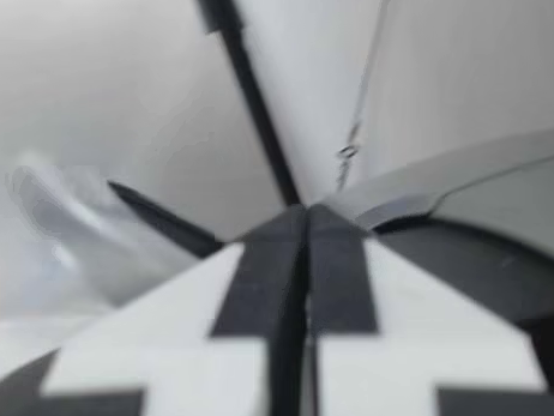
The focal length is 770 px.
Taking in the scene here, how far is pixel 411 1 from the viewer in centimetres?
50.0

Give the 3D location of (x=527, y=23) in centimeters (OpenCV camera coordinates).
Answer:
(13.7, -10.1, 42.1)

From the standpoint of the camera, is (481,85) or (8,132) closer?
(481,85)

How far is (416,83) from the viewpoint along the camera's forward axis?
0.534 meters

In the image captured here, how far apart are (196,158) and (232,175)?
0.136 feet

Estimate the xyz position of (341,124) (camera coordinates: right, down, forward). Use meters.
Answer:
(0.054, -0.070, 0.641)

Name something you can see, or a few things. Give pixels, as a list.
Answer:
- machine [509, 188]

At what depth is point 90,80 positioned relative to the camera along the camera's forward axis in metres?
0.757

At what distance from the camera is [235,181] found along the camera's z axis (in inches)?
31.94

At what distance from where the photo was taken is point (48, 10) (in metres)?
0.725

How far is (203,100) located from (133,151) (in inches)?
3.64

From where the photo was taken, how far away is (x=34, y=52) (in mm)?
740

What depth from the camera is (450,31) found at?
480 mm

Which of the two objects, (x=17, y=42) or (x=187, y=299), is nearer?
(x=187, y=299)

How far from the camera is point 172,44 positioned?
74.6 centimetres

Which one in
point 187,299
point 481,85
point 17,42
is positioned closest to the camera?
point 187,299

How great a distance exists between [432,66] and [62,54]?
0.390 m

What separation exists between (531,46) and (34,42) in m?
0.490
